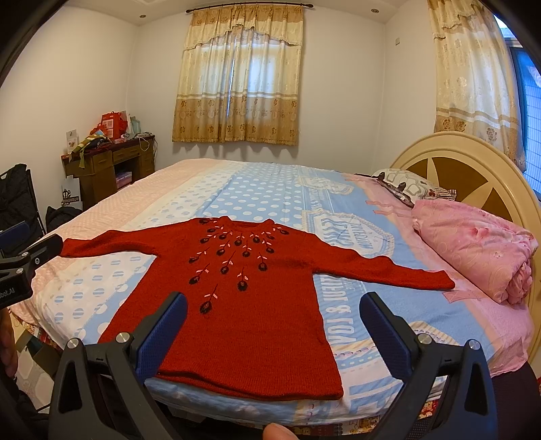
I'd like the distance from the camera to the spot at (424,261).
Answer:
~53.5 centimeters.
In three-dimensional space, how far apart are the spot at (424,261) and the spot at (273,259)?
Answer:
~49.0 centimeters.
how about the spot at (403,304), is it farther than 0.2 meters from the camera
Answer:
Yep.
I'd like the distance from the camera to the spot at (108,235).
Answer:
~47.8 centimeters.
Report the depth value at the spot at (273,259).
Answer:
~48.3 centimeters.
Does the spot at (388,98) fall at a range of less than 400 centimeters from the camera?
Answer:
Yep.
